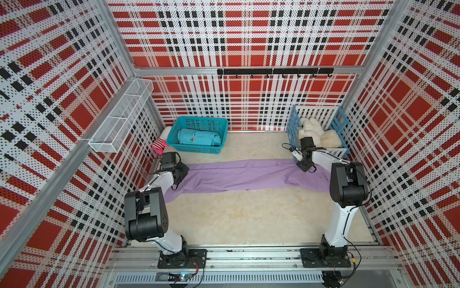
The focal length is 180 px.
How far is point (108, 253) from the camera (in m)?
0.755
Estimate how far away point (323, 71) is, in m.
0.908
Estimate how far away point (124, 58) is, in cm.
84.7
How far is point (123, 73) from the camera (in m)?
0.866
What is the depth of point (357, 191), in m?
0.544
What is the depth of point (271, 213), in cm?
88.3
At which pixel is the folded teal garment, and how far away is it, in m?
(188, 135), 1.098 m
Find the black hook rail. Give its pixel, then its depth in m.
(315, 71), 0.906 m
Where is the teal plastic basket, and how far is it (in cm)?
(188, 134), 110.0 cm
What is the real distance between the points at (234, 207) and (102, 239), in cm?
56.8
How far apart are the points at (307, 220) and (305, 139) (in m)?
0.401
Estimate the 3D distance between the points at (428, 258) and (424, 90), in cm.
60.4
